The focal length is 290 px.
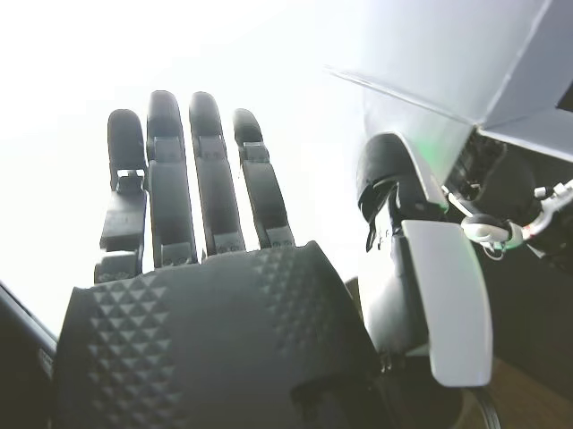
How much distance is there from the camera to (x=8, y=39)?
170 millimetres

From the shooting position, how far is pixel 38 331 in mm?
258

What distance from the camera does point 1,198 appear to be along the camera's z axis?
0.219 m
